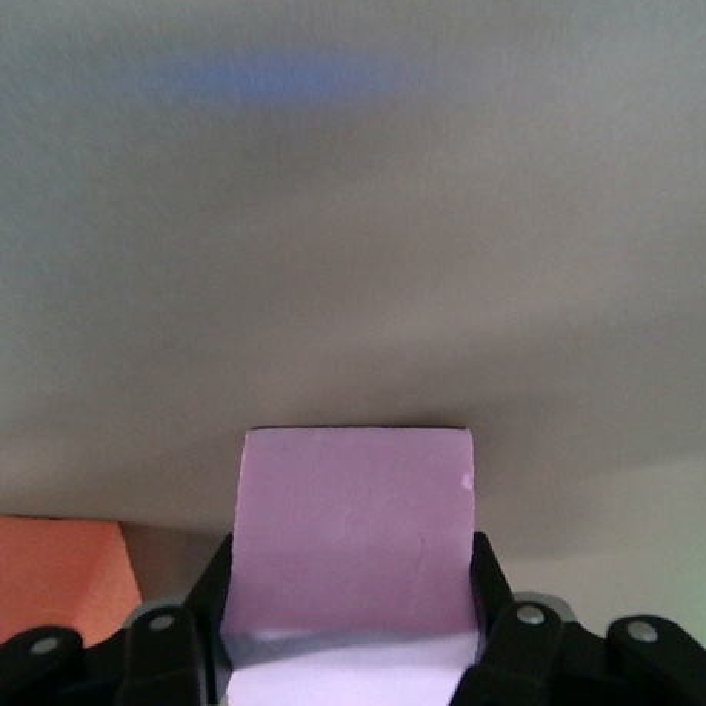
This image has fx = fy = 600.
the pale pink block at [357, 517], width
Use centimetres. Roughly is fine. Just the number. 6
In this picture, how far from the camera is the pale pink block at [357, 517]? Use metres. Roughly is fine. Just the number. 0.15
